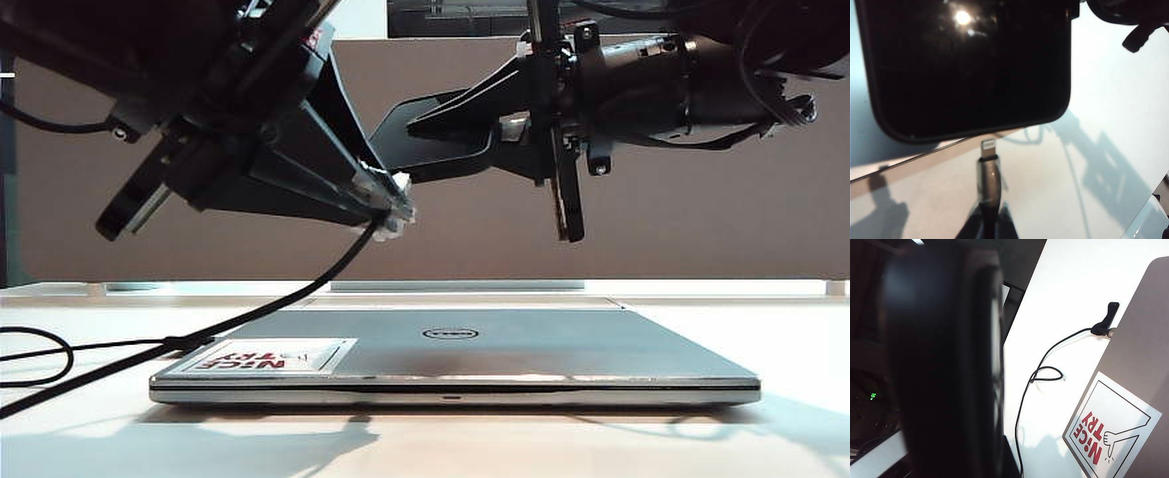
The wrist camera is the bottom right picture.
Q1. Has the surface at (1123, 290) got more than 50cm of space between it and the camera? Yes or no?
A1. No.

Q2. Ranking the surface at (1148, 447) and the surface at (1037, 376) by distance from the camera, which comes out farther? Answer in a sentence.
A2. Between the surface at (1148, 447) and the surface at (1037, 376), the one lying at greater depth is the surface at (1037, 376).

Q3. How far is the surface at (881, 383) from where the picture was taken? Answer in a sentence.
A3. Judging by eye, the surface at (881, 383) is 409cm from the camera.

